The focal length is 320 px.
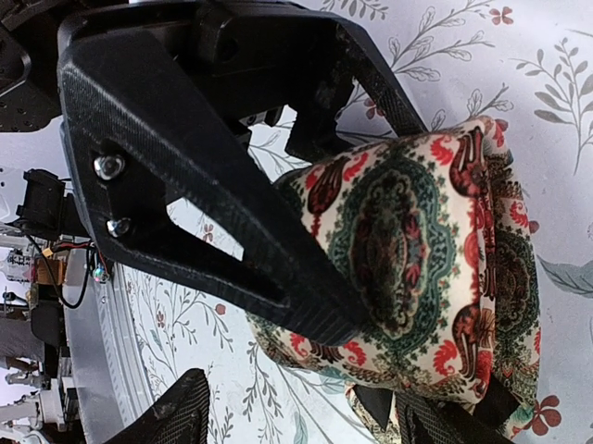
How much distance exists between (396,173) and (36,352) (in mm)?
2935

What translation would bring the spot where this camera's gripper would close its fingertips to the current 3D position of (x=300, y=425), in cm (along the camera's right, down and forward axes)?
(0.0, 5.3, 4.5)

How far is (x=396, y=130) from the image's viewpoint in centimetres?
10.8

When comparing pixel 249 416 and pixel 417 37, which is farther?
pixel 249 416

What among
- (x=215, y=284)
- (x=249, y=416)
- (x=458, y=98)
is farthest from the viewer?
(x=249, y=416)

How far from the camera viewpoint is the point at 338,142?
0.455 ft

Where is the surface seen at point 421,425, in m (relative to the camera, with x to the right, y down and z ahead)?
(0.035, 0.058, 0.071)

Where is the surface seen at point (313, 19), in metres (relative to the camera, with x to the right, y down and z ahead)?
(0.006, -0.072, 0.098)

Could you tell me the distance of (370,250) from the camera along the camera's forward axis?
0.063m

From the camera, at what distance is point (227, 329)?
0.611 feet

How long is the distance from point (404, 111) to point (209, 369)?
0.634ft

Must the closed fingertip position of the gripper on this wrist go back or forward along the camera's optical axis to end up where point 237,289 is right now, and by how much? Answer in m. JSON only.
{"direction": "back", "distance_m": 0.024}

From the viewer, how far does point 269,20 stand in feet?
0.275

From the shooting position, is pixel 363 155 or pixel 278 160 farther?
pixel 278 160

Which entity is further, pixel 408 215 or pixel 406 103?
pixel 406 103

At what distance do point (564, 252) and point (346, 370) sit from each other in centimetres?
8.2

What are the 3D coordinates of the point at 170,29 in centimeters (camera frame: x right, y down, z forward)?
(-3.6, -5.3, 7.2)

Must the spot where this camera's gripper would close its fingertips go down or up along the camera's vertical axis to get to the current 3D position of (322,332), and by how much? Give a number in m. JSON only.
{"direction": "up", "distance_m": 0.029}

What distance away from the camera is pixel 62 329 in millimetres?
2048

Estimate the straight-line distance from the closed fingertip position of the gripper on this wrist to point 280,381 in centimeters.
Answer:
6.8

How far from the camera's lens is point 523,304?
8.0cm

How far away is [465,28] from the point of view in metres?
0.111

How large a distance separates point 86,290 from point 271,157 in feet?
1.600

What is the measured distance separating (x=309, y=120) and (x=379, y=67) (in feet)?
0.129

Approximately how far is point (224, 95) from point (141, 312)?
265 millimetres

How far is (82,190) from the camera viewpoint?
0.211ft

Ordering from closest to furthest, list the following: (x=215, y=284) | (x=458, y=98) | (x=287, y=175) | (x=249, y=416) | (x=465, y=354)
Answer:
1. (x=465, y=354)
2. (x=215, y=284)
3. (x=287, y=175)
4. (x=458, y=98)
5. (x=249, y=416)
